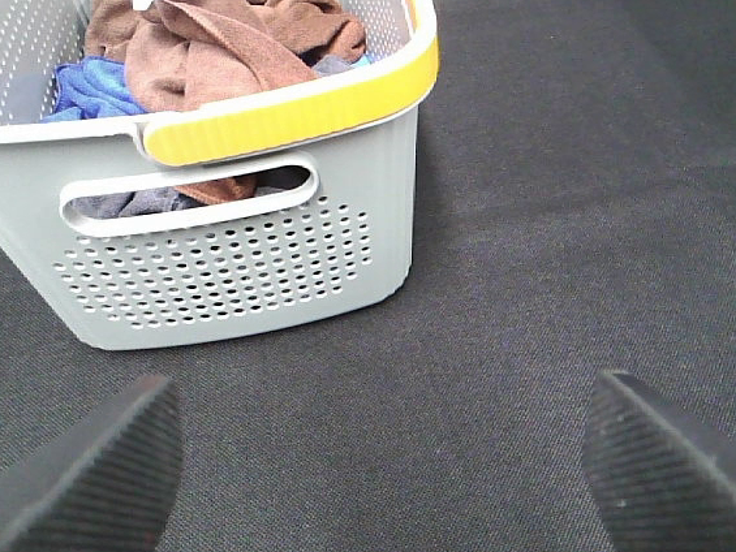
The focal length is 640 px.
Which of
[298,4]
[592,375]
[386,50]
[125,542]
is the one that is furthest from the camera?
[298,4]

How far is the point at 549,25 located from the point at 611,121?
0.500ft

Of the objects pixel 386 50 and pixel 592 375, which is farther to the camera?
pixel 386 50

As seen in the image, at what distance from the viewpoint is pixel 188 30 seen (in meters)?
0.415

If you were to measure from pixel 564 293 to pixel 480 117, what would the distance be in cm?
19.0

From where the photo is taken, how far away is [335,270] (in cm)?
37.5

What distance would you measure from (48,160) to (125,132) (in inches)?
1.60

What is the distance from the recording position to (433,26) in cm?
29.5

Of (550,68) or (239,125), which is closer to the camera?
(239,125)

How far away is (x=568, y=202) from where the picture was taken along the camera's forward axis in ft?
1.537

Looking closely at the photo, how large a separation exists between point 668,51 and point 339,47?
0.301 metres

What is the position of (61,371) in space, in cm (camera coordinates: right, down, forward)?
(-18.9, 5.9, 40.8)

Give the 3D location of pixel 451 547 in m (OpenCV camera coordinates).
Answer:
(0.042, 0.136, 0.329)

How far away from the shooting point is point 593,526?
33.0 cm

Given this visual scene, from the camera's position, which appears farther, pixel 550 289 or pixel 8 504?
pixel 550 289

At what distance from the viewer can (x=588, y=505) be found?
0.336m

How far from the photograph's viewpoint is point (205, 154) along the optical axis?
278mm

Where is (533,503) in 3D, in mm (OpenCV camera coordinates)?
(86, 118, 339)

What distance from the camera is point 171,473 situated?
0.381 ft

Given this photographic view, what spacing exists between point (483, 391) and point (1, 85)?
355 millimetres

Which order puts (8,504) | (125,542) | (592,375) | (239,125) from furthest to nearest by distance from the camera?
(592,375)
(239,125)
(125,542)
(8,504)

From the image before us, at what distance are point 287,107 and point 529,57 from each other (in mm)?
387

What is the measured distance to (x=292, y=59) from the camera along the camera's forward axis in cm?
41.8
